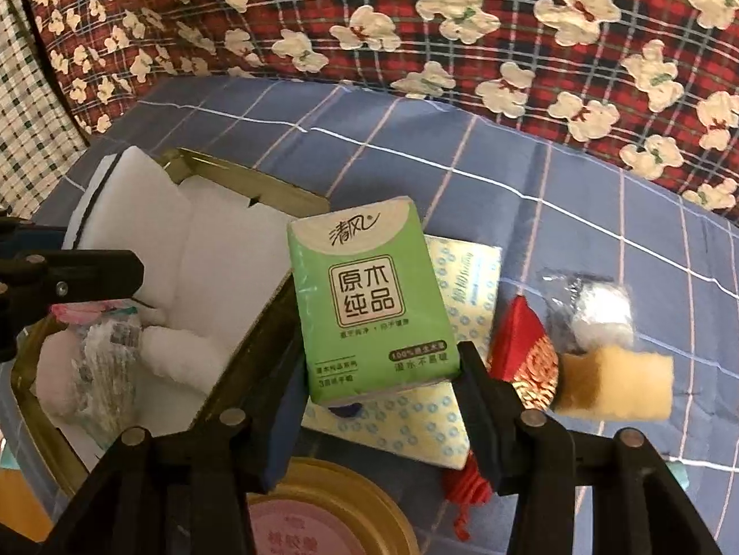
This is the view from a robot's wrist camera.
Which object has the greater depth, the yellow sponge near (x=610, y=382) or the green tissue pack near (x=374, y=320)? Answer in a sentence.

Of the two, the yellow sponge near (x=610, y=382) and the green tissue pack near (x=374, y=320), the farther is the yellow sponge.

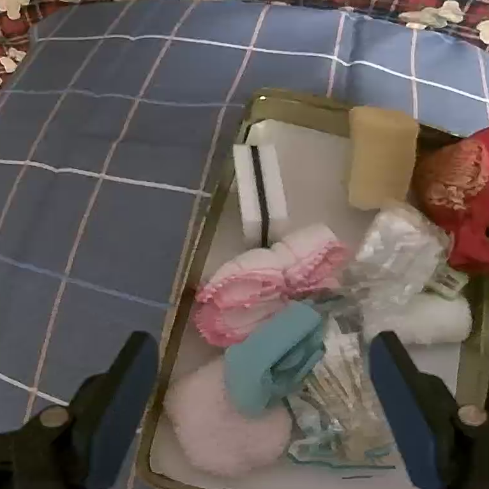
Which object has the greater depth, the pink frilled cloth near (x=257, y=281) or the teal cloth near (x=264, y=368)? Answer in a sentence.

Of the two, the pink frilled cloth near (x=257, y=281) and the teal cloth near (x=264, y=368), the farther is the pink frilled cloth.

